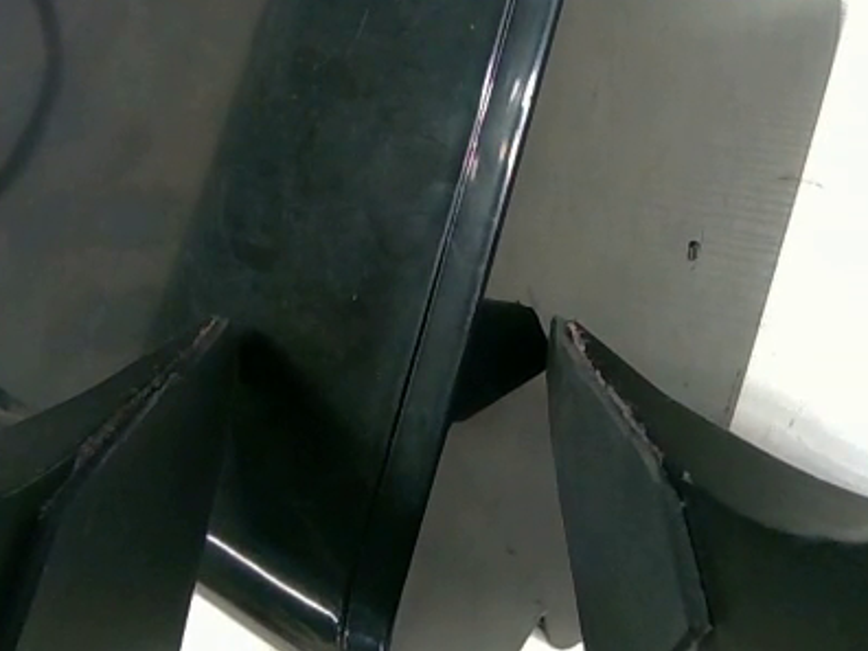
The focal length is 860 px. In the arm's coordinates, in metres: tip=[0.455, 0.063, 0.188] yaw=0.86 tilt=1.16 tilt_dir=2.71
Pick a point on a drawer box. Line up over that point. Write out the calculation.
Drawer box: at (231, 33)
Where the gripper would land: (391, 338)
Gap right in the picture ≈ -0.027 m
Gap up in the picture ≈ 0.056 m
Picture right, in the arm's axes = (cos(yaw), sin(yaw)) = (cos(0.86), sin(0.86)) = (0.652, 0.758)
Picture up, in the arm's axes = (-sin(yaw), cos(yaw)) = (-0.758, 0.652)
Move = gap right × picture right + gap up × picture up = -0.027 × (0.652, 0.758) + 0.056 × (-0.758, 0.652) = (-0.060, 0.016) m
Goal = tip + move = (0.455, 0.063) + (-0.060, 0.016) = (0.395, 0.079) m
Length of the move = √((-0.060)² + 0.016²) = 0.062 m
Lined up already (within 0.02 m)? 0.062 ≥ 0.02, so no
